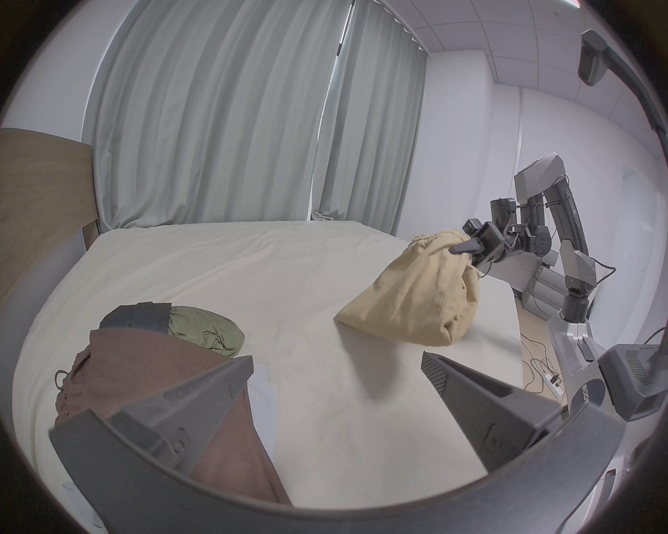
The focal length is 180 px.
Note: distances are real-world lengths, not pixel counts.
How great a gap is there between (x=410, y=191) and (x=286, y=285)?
2.172 metres

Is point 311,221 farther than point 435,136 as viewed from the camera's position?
No

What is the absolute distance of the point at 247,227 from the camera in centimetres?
97.9

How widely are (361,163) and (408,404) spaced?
180.6cm

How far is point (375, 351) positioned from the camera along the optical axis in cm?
32.5

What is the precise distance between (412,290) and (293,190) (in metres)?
1.263

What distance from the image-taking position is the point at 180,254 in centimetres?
51.3

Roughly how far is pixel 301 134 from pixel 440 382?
1450mm

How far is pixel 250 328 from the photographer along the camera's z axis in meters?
0.319

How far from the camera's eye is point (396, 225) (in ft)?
7.440

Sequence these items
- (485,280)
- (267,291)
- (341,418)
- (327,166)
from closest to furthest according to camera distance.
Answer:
(341,418)
(267,291)
(485,280)
(327,166)

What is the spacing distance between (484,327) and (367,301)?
42.5cm

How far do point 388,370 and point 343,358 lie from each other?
8.4 centimetres

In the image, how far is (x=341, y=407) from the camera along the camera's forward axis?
21.6 cm

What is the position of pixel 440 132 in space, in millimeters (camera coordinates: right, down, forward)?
(1289, -1632, 1668)

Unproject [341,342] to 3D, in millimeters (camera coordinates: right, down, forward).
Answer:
(15, 145, 333)

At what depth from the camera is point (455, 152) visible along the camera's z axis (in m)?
1.665

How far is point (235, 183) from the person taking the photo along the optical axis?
98.5cm

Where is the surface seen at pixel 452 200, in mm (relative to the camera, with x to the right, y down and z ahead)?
(1434, -808, 1865)

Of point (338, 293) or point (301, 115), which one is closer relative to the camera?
point (338, 293)

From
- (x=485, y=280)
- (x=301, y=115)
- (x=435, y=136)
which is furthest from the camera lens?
(x=435, y=136)

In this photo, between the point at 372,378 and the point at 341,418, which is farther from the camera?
the point at 372,378

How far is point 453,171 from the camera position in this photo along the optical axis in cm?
175.0
